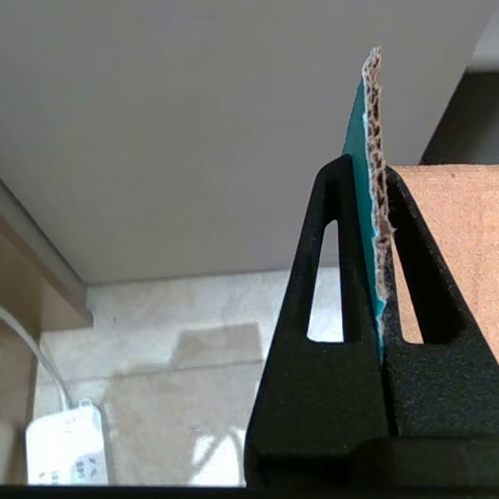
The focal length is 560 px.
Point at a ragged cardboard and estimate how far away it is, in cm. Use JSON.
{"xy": [496, 219], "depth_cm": 14.2}
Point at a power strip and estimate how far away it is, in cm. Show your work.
Position in the image: (65, 433)
Endpoints: (26, 446), (104, 442)
Span in the image = √((104 - 26)² + (446 - 442)²) = 78 px
Actual span ≈ 9.2 cm
Depth = focal length · actual span / span in the image = 560 · 9.2 / 78 = 66.1 cm
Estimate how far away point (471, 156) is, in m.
0.708
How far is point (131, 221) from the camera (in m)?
0.619
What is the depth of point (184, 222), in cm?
64.0
